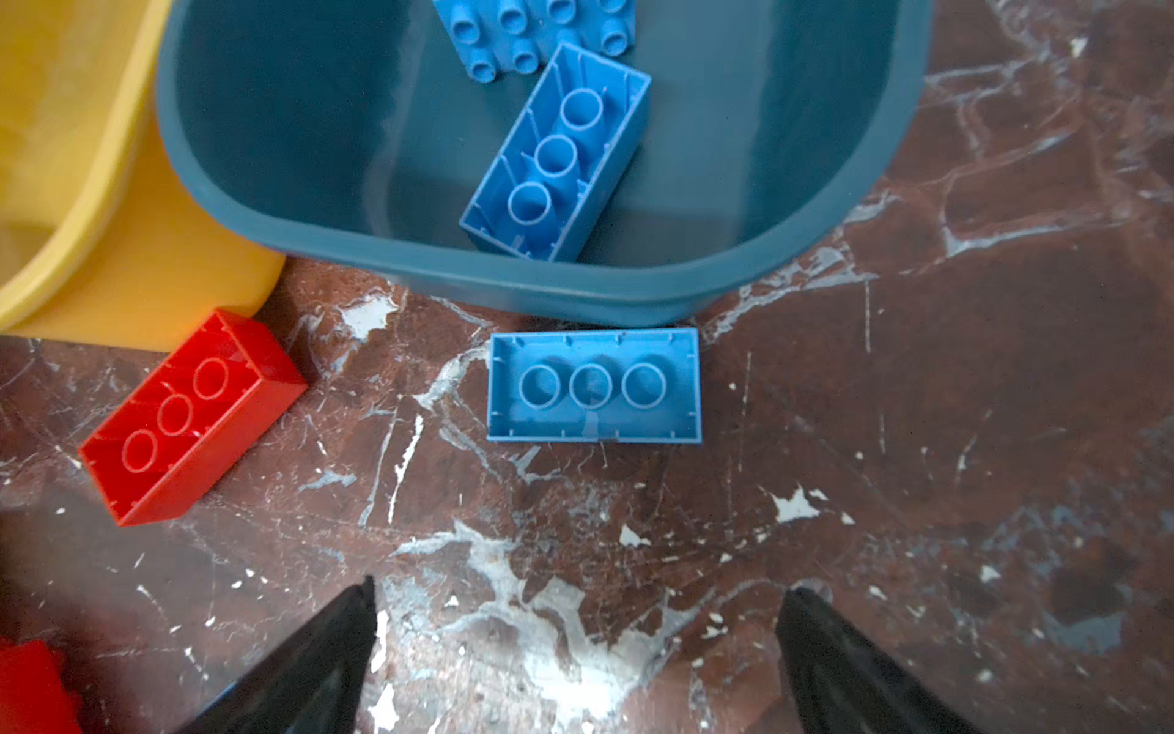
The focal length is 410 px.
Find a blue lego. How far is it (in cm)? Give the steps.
Pixel: (576, 386)
Edge pixels: (488, 386), (699, 386)
Size in pixels = 699 - 488 = 211 px
Actual size: about 6.5 cm
Distance = focal length * actual size / size in pixels = 410 * 6.5 / 211 = 12.6 cm
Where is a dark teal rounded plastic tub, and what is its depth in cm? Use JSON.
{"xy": [332, 128], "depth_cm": 13.9}
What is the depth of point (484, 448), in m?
0.141
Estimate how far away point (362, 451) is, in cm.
14.7
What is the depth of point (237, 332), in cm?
13.7
